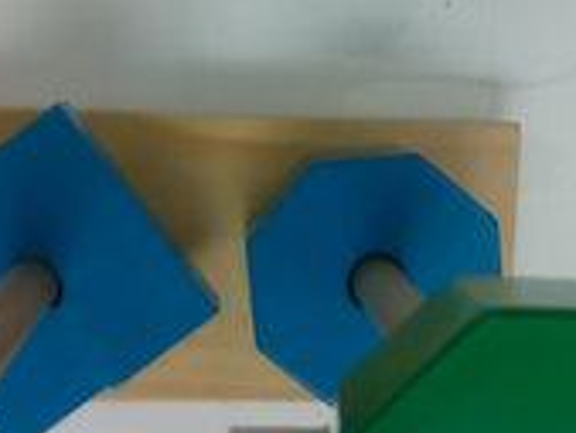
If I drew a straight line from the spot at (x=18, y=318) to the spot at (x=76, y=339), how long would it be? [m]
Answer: ~0.047 m
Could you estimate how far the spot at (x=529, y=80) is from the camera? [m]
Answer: ~0.331 m
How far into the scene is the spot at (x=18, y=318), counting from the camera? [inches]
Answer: ~9.0 in
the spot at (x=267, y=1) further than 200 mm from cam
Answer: yes
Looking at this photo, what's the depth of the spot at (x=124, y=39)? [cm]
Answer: ~32.3 cm
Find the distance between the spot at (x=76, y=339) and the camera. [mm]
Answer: ~276 mm
